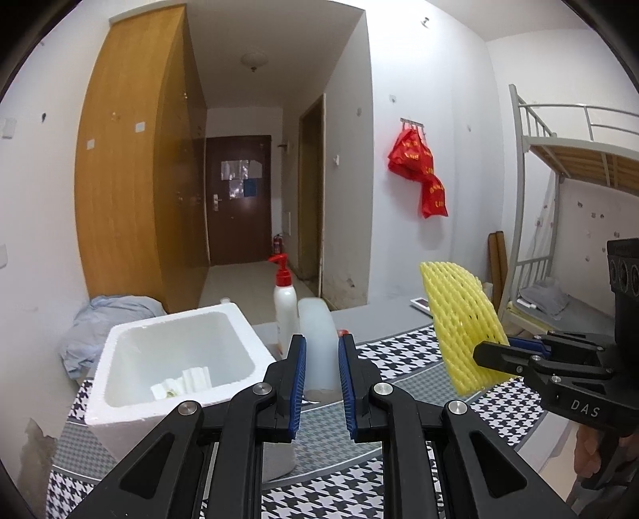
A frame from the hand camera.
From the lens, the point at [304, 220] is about 2.85m away.
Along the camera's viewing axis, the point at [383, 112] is 1.25m out.
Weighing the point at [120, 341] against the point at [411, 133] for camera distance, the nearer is the point at [120, 341].
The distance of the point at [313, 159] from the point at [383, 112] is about 1.48m.
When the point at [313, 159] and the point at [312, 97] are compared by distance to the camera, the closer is the point at [312, 97].
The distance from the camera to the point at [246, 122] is 3.18m.
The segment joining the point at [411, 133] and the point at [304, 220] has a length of 1.76m.
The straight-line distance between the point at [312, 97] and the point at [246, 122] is 1.63m.
